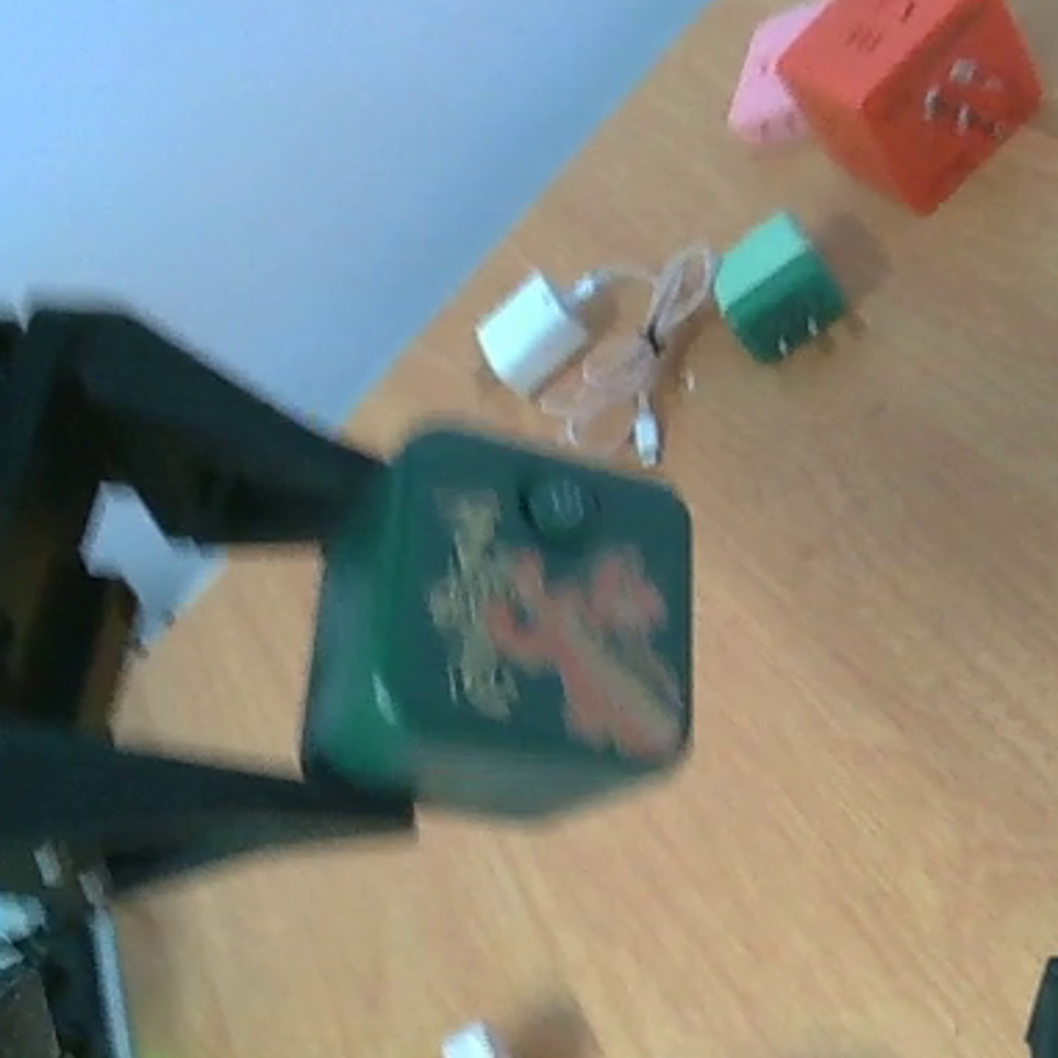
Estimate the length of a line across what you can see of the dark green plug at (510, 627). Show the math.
Physical size ≈ 6.3 cm
Edge pixels: (481, 813), (538, 453)
Size in pixels = sqrt((538 - 481)^2 + (813 - 453)^2) = 364 px
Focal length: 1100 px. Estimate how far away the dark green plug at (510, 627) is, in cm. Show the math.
Distance from the camera = focal length * physical size / size in pixels = 1100 * 6.3 / 364 = 19.0 cm
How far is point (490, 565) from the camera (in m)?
0.177
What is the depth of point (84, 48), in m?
0.531
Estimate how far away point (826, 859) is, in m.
0.330
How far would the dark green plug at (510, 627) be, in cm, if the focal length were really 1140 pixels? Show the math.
Distance from the camera = focal length * physical size / size in pixels = 1140 * 6.3 / 364 = 19.7 cm
